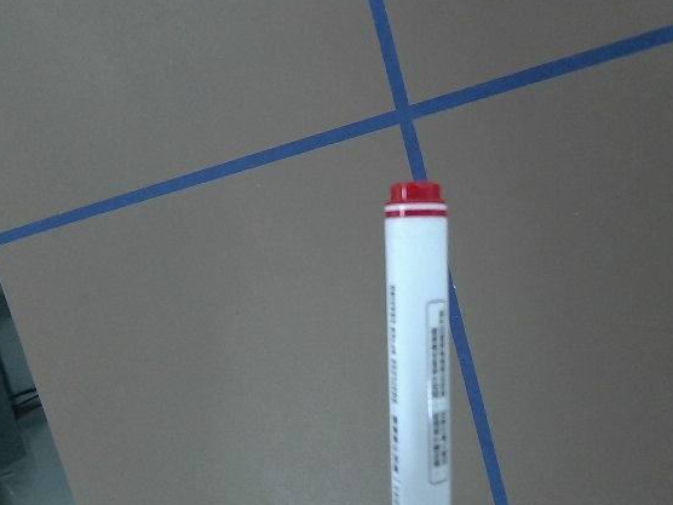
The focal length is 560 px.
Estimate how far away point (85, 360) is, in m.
0.501
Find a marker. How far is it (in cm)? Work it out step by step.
Pixel: (416, 208)
Endpoints: (389, 365), (448, 364)
Size in pixels = sqrt((448 - 389)^2 + (365 - 364)^2) = 59 px
Physical size ≈ 1.3 cm
Depth = focal length * physical size / size in pixels = 560 * 1.3 / 59 = 12.3 cm
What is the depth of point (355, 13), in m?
0.395
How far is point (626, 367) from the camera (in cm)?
39.7
